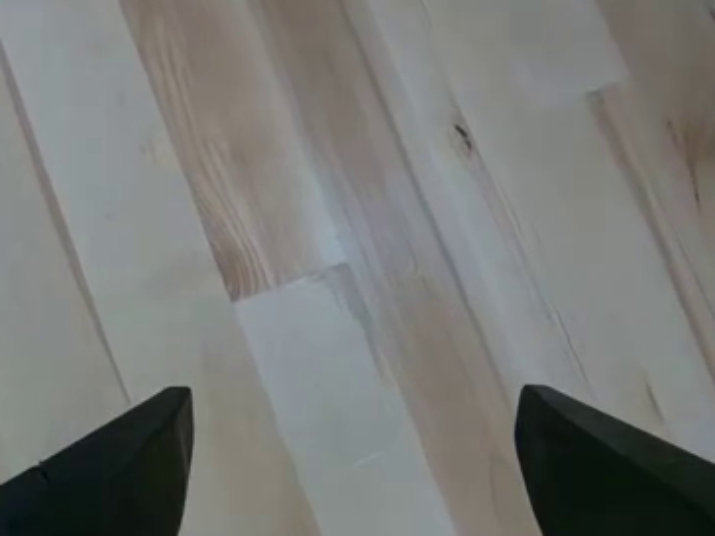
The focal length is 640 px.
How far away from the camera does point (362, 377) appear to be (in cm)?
22.2

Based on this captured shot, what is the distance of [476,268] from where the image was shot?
0.237 metres

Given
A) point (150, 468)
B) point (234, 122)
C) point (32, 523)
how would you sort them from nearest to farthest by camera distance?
point (32, 523) < point (150, 468) < point (234, 122)

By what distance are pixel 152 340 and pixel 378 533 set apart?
3.97 inches

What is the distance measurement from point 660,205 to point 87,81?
21.7 centimetres

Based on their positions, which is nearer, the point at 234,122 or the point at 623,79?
the point at 234,122

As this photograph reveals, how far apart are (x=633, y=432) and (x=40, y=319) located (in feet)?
0.610

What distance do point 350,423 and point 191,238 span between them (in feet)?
0.277

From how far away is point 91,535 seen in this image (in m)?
0.063

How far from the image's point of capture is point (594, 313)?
0.795 ft

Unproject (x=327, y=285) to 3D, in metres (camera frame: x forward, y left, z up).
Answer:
(0.226, 0.011, -0.006)

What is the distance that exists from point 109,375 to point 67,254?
44mm

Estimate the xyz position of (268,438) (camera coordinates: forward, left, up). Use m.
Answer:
(0.213, 0.031, -0.058)

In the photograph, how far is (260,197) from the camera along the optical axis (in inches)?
8.96

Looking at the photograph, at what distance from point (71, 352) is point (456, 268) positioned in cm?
13.8

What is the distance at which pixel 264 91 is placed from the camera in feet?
0.771

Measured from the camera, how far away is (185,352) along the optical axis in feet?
0.699

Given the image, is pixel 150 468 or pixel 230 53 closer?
pixel 150 468

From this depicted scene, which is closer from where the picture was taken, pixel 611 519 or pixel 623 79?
pixel 611 519

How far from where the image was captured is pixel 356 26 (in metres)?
0.246

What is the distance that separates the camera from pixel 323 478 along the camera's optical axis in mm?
214

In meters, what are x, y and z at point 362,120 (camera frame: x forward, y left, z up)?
(0.240, -0.001, 0.054)

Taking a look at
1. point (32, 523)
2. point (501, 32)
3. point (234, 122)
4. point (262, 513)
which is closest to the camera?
point (32, 523)
